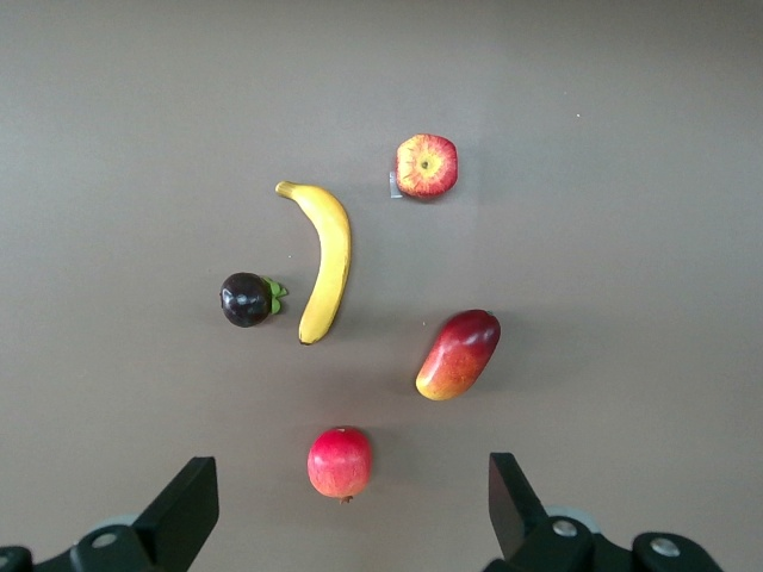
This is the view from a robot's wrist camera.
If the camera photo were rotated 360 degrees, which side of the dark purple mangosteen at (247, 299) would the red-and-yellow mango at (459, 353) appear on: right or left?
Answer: Right
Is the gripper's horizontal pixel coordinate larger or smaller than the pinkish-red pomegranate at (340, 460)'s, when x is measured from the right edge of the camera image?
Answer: Smaller
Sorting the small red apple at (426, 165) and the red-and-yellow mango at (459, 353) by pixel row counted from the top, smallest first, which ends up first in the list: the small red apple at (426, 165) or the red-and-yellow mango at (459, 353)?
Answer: The small red apple
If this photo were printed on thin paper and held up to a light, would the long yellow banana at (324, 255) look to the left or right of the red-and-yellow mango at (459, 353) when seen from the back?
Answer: Right
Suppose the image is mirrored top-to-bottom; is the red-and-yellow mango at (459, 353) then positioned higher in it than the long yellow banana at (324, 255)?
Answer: Yes
